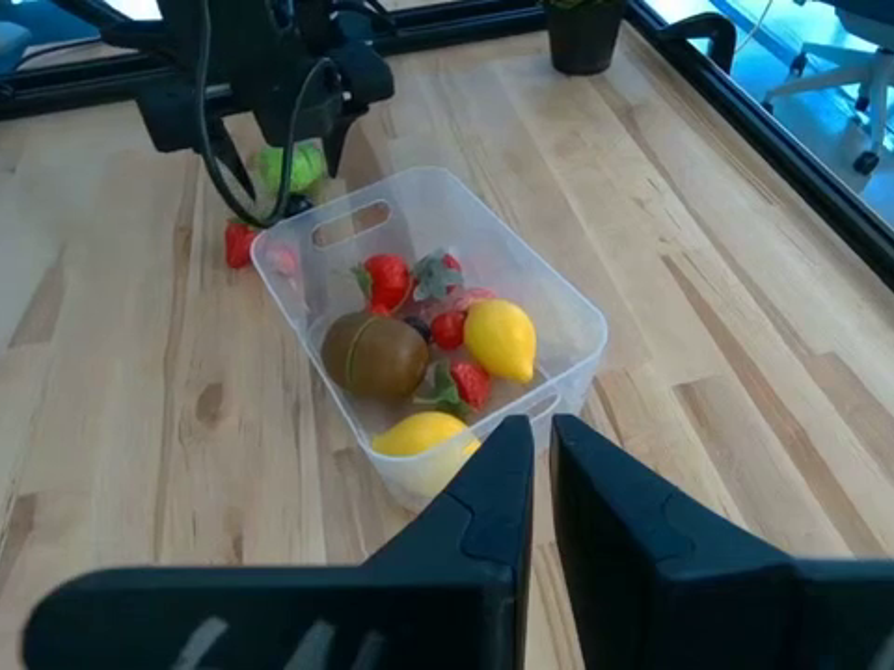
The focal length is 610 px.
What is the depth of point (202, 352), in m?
0.422
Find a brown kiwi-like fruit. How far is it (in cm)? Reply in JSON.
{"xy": [377, 354], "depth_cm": 35.3}
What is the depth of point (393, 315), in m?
0.403
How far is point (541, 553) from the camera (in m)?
0.325
